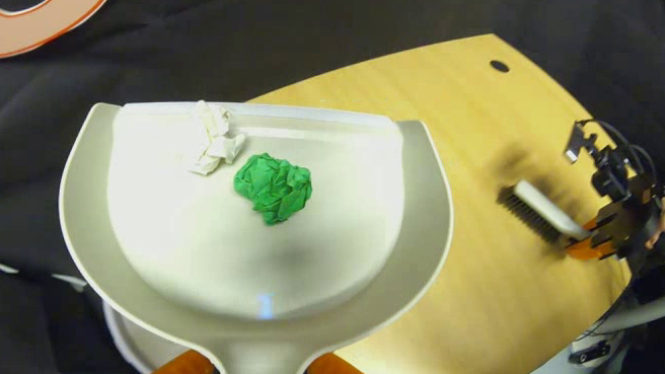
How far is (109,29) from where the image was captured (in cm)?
28.5

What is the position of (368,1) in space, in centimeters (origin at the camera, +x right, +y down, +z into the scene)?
(7.9, -33.9, 44.8)

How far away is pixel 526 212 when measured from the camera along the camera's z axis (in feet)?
1.682

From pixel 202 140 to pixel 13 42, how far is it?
33.7 centimetres

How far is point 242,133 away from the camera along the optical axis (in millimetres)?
177

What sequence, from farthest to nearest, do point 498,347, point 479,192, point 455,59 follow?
point 455,59 > point 479,192 > point 498,347

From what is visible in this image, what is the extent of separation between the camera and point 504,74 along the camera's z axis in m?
0.726

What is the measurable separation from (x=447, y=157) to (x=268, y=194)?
478mm

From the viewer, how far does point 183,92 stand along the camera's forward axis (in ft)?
1.455

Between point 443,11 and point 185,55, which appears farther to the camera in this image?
point 443,11

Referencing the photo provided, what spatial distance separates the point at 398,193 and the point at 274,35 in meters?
0.382

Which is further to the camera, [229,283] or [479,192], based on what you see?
[479,192]

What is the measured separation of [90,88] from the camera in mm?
335

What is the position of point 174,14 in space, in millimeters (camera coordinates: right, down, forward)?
(-180, -256, 322)

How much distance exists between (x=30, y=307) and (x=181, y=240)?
1.909ft

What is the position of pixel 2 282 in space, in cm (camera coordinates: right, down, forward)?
(-63.3, 20.5, 35.8)

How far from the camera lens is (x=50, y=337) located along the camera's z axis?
14.00 inches

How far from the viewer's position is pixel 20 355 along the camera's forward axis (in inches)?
10.56

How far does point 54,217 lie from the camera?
47.1 centimetres

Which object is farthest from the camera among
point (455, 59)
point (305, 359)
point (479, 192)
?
point (455, 59)

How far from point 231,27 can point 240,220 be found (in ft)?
1.191

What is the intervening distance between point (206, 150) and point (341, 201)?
79 mm
